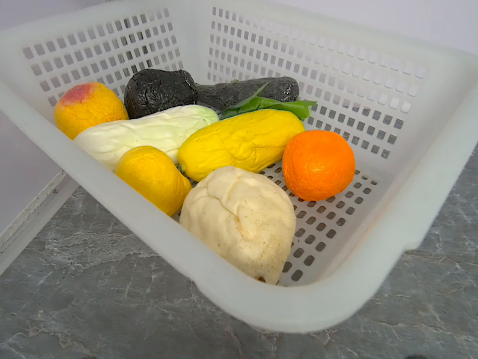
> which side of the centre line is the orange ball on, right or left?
right
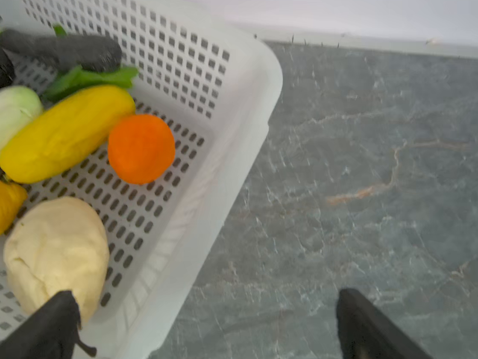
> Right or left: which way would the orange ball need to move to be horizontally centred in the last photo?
right
